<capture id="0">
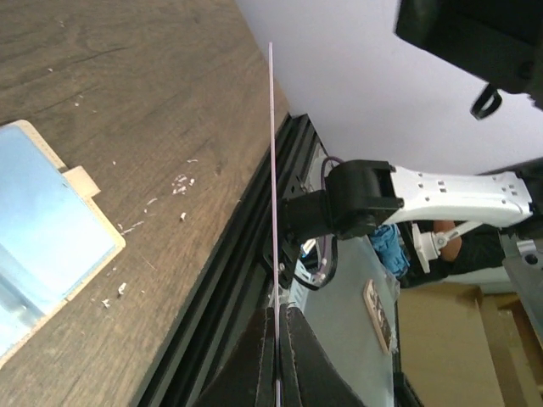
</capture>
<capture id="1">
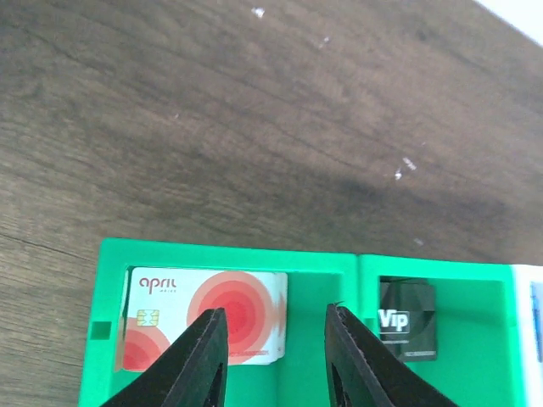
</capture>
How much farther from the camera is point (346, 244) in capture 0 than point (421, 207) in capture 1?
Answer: 38.3cm
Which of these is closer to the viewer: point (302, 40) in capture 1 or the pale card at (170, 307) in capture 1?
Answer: The pale card at (170, 307) in capture 1
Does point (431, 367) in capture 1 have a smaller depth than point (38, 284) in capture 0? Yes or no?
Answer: No
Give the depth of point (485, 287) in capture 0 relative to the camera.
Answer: 306.0cm
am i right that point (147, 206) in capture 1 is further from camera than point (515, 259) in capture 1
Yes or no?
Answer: No
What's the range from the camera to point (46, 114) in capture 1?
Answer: 20.1cm
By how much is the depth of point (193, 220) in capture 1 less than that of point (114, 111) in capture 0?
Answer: 5.3cm
